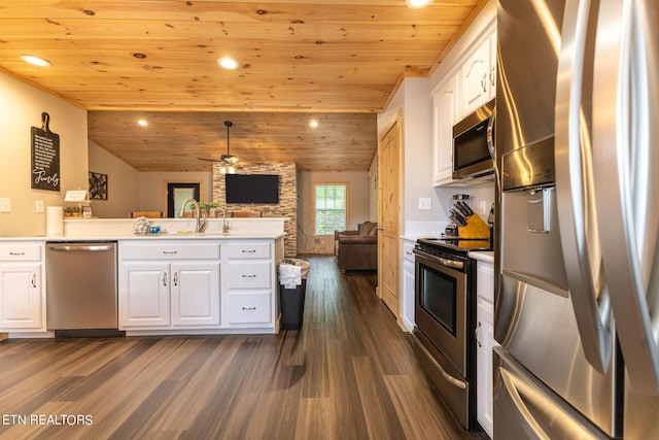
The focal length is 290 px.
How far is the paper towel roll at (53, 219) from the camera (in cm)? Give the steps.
Endpoints: (54, 206), (54, 236)
True span ≈ 30.4 cm
Span in pixels = 236 − 206 = 30 px
Depth = focal length × true span ÷ span in pixels = 290 × 30.4 ÷ 30 = 293.9 cm
